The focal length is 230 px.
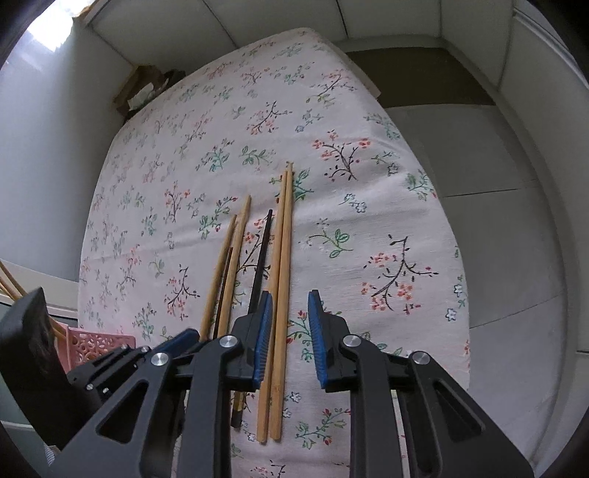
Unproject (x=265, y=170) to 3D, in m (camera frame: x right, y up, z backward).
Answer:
(-0.024, 0.071, -0.211)

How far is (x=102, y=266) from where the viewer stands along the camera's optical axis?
0.950 feet

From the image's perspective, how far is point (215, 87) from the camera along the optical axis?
0.30m

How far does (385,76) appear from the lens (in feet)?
1.85

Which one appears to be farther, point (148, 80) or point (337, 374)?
point (148, 80)

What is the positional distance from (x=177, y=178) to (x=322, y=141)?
0.19 meters

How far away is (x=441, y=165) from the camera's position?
44.4 centimetres

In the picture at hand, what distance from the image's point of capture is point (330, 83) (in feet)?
0.70

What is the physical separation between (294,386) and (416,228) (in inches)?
5.83

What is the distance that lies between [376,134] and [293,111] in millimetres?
98

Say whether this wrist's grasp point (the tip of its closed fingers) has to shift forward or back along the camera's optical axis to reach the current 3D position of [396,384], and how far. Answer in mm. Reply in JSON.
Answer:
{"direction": "back", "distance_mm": 68}

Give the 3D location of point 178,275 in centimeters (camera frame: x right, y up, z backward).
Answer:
(-11.8, -3.4, -21.7)

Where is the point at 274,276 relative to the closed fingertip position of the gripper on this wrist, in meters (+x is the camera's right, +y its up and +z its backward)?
(-0.014, 0.011, -0.046)

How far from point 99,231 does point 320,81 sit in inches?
17.79

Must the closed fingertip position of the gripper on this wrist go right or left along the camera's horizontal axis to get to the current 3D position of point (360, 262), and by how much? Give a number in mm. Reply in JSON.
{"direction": "right", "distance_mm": 49}

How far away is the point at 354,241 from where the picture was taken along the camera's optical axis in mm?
162

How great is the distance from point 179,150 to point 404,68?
0.79 m

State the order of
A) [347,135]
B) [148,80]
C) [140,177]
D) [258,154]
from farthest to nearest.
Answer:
[148,80] > [140,177] > [258,154] > [347,135]

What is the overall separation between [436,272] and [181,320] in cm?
22.8

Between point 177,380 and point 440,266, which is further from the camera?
point 440,266

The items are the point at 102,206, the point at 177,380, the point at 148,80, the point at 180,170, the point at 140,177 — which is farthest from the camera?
the point at 148,80

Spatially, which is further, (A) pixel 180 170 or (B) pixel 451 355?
(A) pixel 180 170

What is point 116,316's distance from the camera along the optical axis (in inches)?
9.68

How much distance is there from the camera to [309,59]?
24.0 centimetres

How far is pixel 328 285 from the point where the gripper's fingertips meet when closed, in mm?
41

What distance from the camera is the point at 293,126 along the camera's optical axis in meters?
0.21

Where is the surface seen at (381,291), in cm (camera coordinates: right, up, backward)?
(6.2, -3.2, -14.4)
